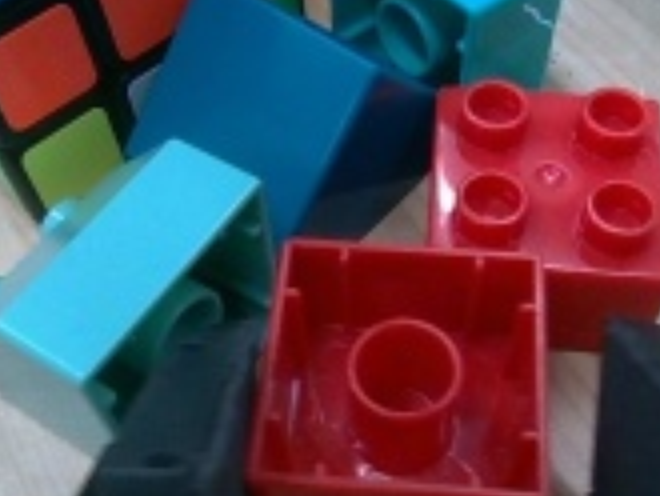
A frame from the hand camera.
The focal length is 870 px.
(1) distance from camera to point (486, 202)? Give it in centimeters.
Solution: 11.4
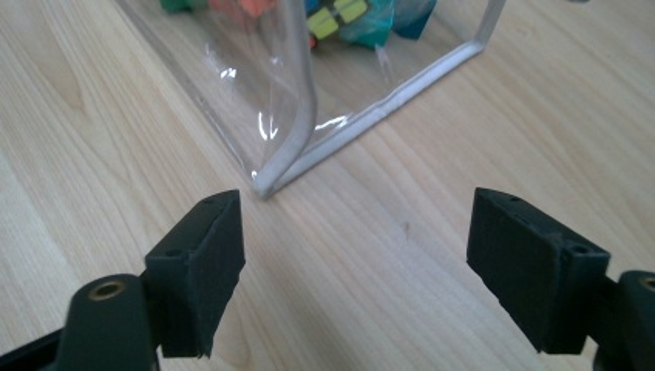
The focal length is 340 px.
(2) distance from camera to point (74, 51)? Give it in centimeters.
Solution: 19.1
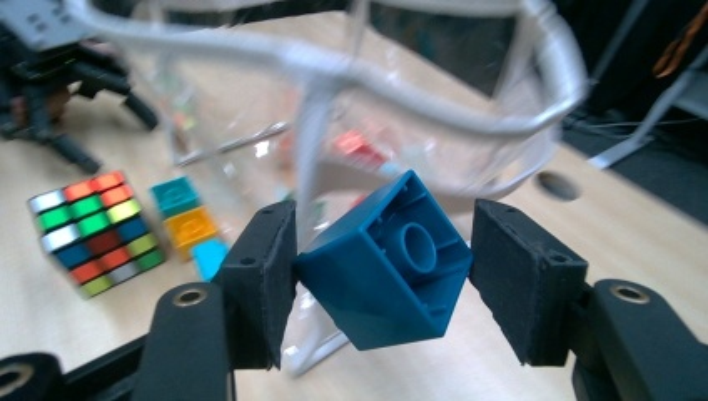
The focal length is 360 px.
(3) distance from camera to point (560, 154)? Give it in centimeters.
Solution: 45.9
